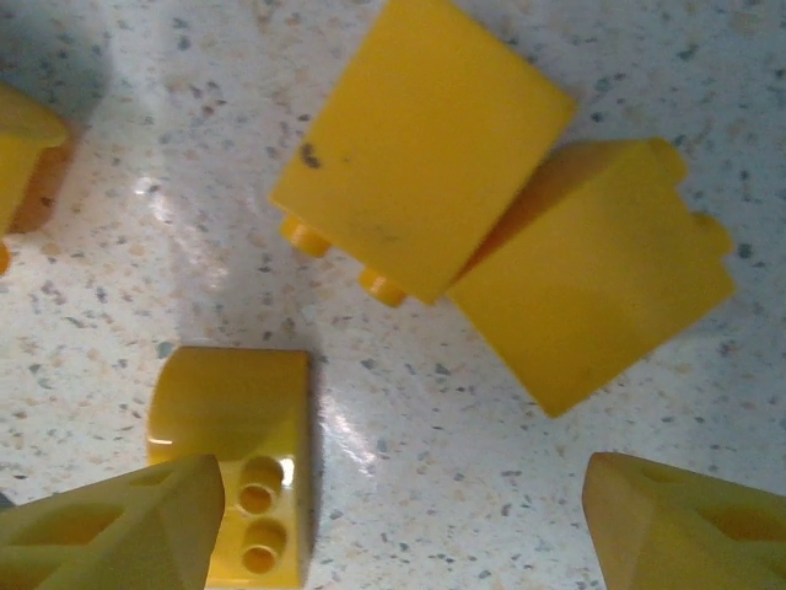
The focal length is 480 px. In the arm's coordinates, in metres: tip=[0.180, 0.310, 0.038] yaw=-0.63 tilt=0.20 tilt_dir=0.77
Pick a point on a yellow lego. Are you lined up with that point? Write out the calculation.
Yellow lego: at (437, 122)
Going straight down, the gripper lands at: (397, 410)
Offset right in the picture ≈ 0.006 m
Offset up in the picture ≈ 0.064 m
Picture right, in the arm's axes = (cos(yaw), sin(yaw)) = (cos(-0.63), sin(-0.63)) = (0.808, -0.589)
Picture up, in the arm's axes = (-sin(yaw), cos(yaw)) = (0.589, 0.808)
Move = offset right * picture right + offset up * picture up = 0.006 * (0.808, -0.589) + 0.064 * (0.589, 0.808) = (0.043, 0.048) m
Goal = tip + move = (0.180, 0.310) + (0.043, 0.048) = (0.223, 0.358) m
Length of the move = sqrt(0.043^2 + 0.048^2) = 0.064 m
Lined up (within 0.02 m)? 0.064 >= 0.02, so no
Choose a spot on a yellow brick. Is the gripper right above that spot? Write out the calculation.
Yellow brick: at (598, 264)
Going straight down, the gripper lands at: (397, 410)
Offset right in the picture ≈ 0.032 m
Offset up in the picture ≈ 0.042 m
Picture right, in the arm's axes = (cos(yaw), sin(yaw)) = (cos(-0.63), sin(-0.63)) = (0.808, -0.589)
Picture up, in the arm's axes = (-sin(yaw), cos(yaw)) = (0.589, 0.808)
Move = offset right * picture right + offset up * picture up = 0.032 * (0.808, -0.589) + 0.042 * (0.589, 0.808) = (0.051, 0.015) m
Goal = tip + move = (0.180, 0.310) + (0.051, 0.015) = (0.231, 0.325) m
Length of the move = sqrt(0.051^2 + 0.015^2) = 0.053 m
Lined up (within 0.02 m)? 0.053 >= 0.02, so no
